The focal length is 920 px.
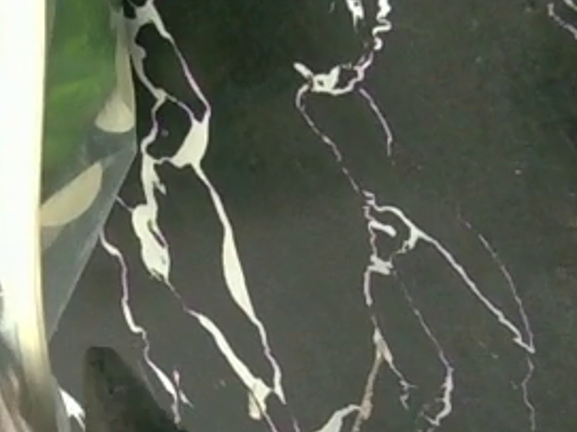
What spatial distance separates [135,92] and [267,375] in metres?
0.08

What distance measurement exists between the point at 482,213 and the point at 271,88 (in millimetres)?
49

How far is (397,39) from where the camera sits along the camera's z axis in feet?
0.58

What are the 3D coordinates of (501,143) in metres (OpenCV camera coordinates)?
(0.035, -0.012, 0.172)

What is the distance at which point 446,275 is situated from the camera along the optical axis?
188 millimetres

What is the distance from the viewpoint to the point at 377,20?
0.582ft

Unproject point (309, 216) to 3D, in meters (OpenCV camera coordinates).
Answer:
(0.004, 0.000, 0.204)

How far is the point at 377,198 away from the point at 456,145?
0.068 ft

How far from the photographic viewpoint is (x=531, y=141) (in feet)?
0.55

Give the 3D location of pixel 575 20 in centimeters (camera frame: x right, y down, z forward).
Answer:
(4.2, -3.0, 15.7)

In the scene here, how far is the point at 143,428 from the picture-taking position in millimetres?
103

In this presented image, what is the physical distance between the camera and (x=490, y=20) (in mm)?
165

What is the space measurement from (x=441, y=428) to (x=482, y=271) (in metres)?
0.04

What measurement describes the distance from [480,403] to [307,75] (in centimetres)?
7.3

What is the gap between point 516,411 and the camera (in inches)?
7.43

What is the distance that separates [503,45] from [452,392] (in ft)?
0.23

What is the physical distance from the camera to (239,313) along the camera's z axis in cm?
22.8

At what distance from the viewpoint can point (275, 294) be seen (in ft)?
0.71
